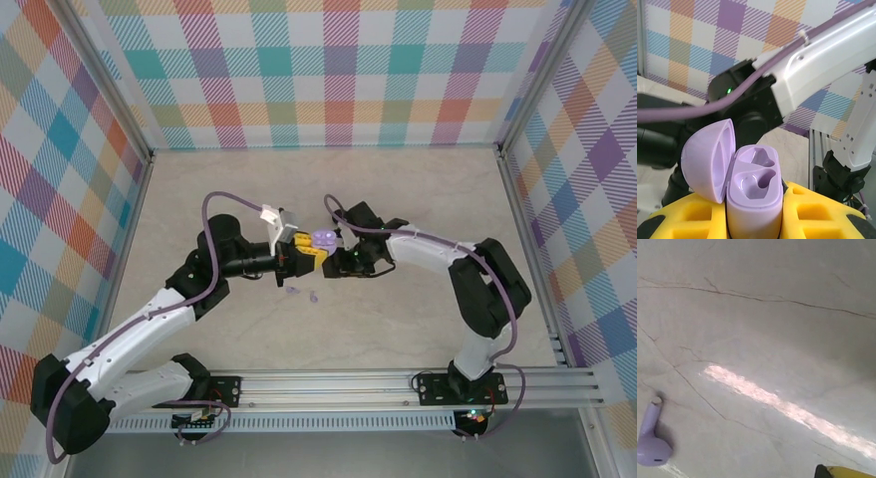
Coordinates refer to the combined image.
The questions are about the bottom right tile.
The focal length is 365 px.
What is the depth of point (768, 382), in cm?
13.4
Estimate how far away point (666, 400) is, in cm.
16.3
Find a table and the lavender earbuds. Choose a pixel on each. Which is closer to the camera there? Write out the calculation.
Table: pixel (814, 245), depth ~ 11.4 cm
Lavender earbuds: pixel (651, 435), depth ~ 16.7 cm
Depths: 11.4 < 16.7
Answer: table
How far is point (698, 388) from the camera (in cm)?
15.1
